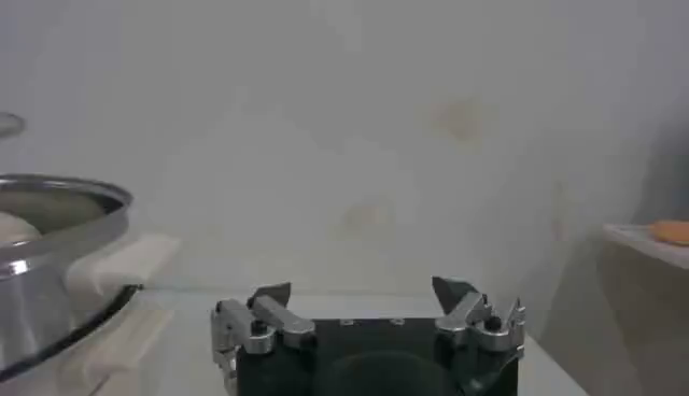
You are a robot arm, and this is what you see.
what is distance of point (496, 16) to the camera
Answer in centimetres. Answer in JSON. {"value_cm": 53.1}
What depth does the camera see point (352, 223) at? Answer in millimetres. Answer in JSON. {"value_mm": 591}
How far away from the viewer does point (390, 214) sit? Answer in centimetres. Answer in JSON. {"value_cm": 59.4}
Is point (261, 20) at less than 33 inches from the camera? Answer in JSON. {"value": true}
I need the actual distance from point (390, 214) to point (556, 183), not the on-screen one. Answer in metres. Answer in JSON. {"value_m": 0.297}
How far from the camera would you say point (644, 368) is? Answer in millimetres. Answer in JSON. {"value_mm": 722}
